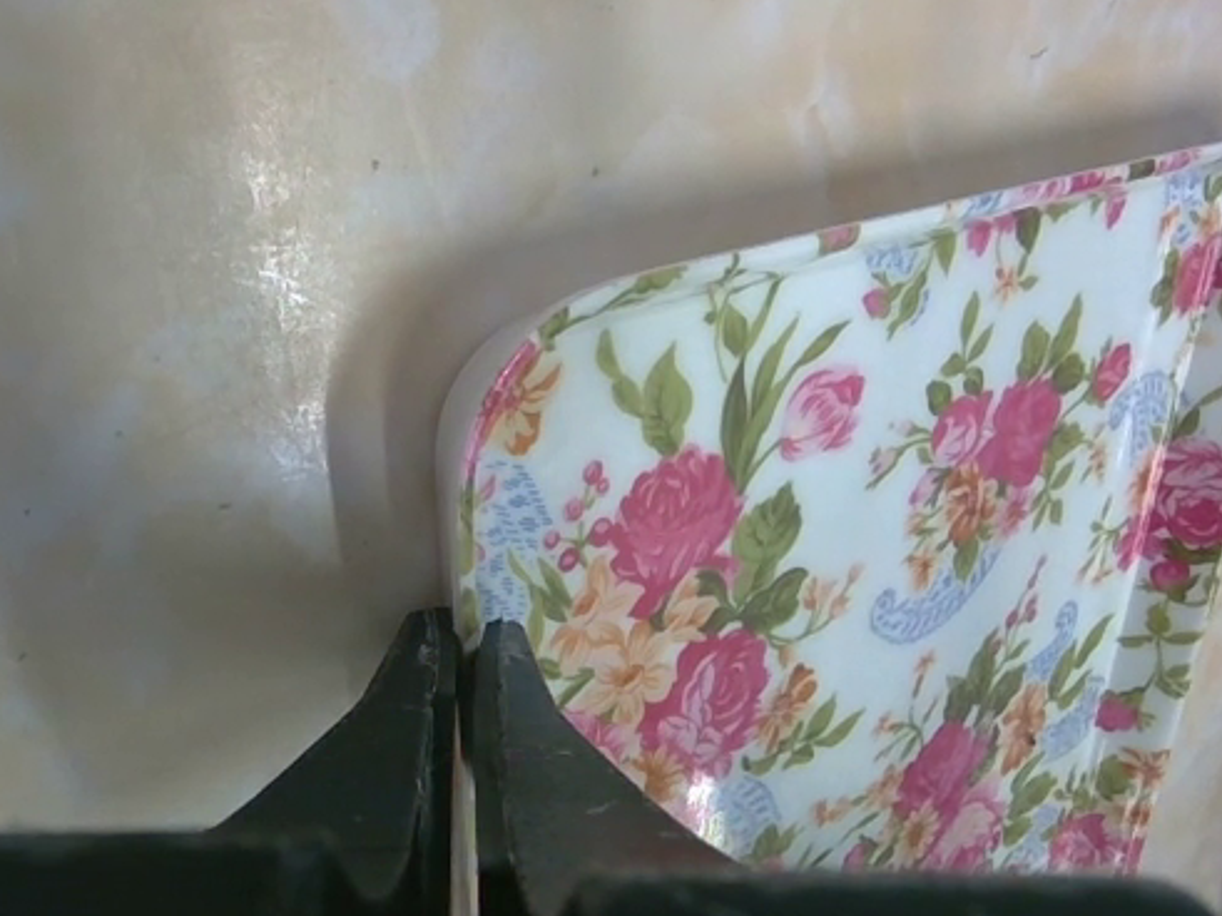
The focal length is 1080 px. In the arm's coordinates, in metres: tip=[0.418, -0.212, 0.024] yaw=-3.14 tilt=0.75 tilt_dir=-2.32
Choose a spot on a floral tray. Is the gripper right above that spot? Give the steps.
Floral tray: at (844, 466)
Spot straight below the gripper: (448, 639)
Error right in the image ≈ 0.078 m
Error up in the image ≈ 0.014 m
Image right, in the arm's axes = (cos(yaw), sin(yaw)) = (cos(-3.14), sin(-3.14)) = (-1.000, -0.002)
Image up, in the arm's axes = (-sin(yaw), cos(yaw)) = (0.002, -1.000)
Move = error right × image right + error up × image up = 0.078 × (-1.000, -0.002) + 0.014 × (0.002, -1.000) = (-0.078, -0.014) m
Goal = tip + move = (0.418, -0.212) + (-0.078, -0.014) = (0.340, -0.226) m
Length of the move = √((-0.078)² + (-0.014)²) = 0.079 m
Lined up (within 0.02 m)? 0.079 ≥ 0.02, so no
